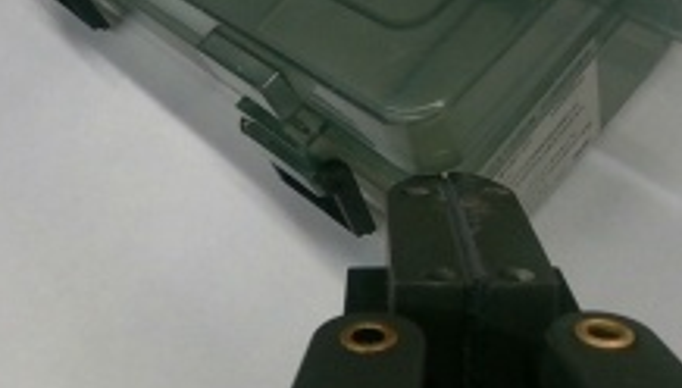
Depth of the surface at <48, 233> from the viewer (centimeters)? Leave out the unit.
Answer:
18.5
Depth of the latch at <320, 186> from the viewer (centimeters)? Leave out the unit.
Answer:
13.0
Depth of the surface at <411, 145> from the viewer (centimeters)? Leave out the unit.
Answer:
10.0
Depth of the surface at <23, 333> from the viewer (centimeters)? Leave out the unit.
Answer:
17.2
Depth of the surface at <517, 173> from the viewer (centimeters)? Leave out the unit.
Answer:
11.2
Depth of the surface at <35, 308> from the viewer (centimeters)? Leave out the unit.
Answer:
17.4
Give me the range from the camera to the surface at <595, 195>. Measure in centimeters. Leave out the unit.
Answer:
13.5
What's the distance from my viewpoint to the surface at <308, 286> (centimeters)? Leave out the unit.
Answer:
14.8
